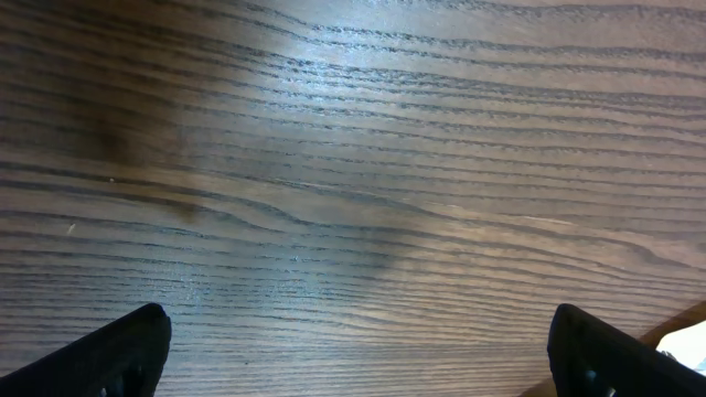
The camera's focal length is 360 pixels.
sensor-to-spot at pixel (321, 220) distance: 13 centimetres
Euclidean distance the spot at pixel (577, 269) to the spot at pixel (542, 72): 11 centimetres
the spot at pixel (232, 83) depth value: 11 centimetres
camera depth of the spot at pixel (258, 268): 13 centimetres
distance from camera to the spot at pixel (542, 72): 13 centimetres
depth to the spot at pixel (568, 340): 8 centimetres
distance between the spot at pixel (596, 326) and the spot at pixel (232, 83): 11 centimetres
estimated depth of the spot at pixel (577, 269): 19 centimetres
